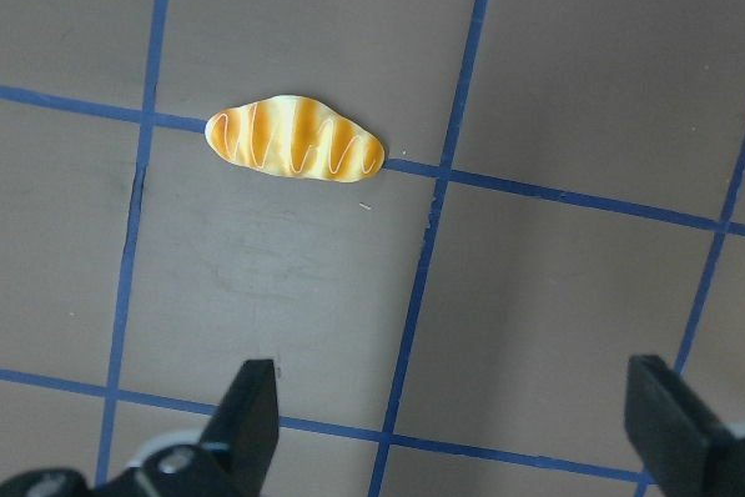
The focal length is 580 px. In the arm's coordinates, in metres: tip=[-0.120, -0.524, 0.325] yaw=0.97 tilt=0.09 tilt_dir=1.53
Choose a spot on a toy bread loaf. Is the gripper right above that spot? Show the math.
Toy bread loaf: pixel (296, 140)
Where the gripper would land: (402, 216)
Error right in the picture ≈ -0.078 m
Error up in the picture ≈ 0.063 m
Picture right, in the arm's axes = (cos(yaw), sin(yaw)) = (cos(0.97), sin(0.97)) = (0.565, 0.825)
Picture up, in the arm's axes = (-sin(yaw), cos(yaw)) = (-0.825, 0.565)
Move = error right · picture right + error up · picture up = -0.078 · (0.565, 0.825) + 0.063 · (-0.825, 0.565) = (-0.096, -0.029) m
Goal = tip + move = (-0.120, -0.524) + (-0.096, -0.029) = (-0.216, -0.553) m
Length of the move = √((-0.096)² + (-0.029)²) = 0.100 m
Lined up (within 0.02 m)? 0.100 ≥ 0.02, so no
